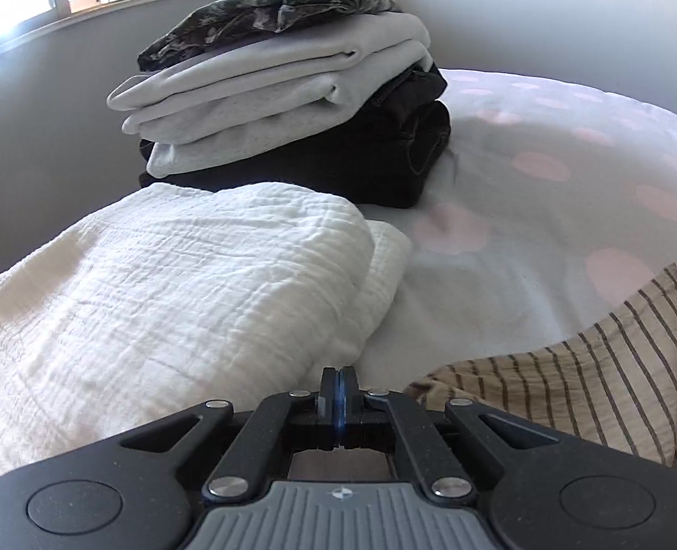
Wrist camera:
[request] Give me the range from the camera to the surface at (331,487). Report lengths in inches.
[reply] Approximately 2.4 in.
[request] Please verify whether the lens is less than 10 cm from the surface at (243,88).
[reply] No
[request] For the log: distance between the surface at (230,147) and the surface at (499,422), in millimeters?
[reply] ~306 mm
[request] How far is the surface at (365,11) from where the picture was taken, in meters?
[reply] Roughly 0.258 m.
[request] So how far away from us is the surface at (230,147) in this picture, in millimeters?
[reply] Close to 313 mm.
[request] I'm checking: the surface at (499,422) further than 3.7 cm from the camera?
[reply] Yes
